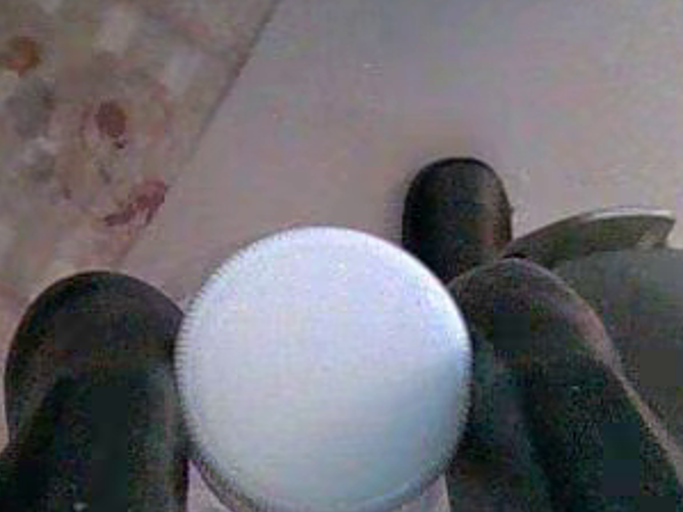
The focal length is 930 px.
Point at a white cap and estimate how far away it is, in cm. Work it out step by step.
Pixel: (320, 346)
Opposite edges: (179, 378), (469, 378)
Apparent size = 469 - 179 = 290 px
Actual size ≈ 2.7 cm
Distance = focal length * actual size / apparent size = 930 * 2.7 / 290 = 8.7 cm
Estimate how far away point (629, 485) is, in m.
0.063
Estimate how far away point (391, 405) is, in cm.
8.4
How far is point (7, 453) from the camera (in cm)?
7.3
